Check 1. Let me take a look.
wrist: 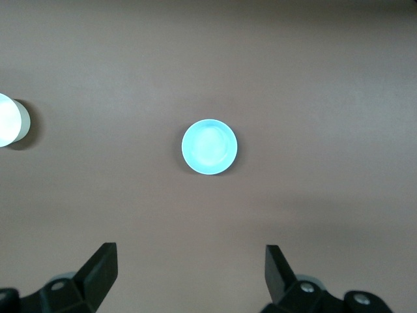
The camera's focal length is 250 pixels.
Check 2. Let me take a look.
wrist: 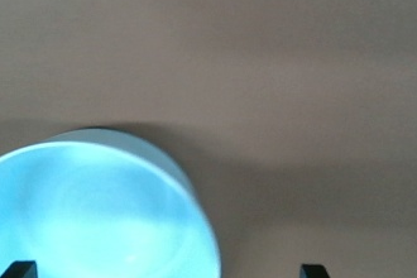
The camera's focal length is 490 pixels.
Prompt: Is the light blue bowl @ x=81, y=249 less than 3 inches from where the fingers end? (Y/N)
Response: N

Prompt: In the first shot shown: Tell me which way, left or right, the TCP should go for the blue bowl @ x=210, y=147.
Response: Right

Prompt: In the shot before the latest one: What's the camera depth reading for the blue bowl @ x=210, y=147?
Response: 23.1 inches

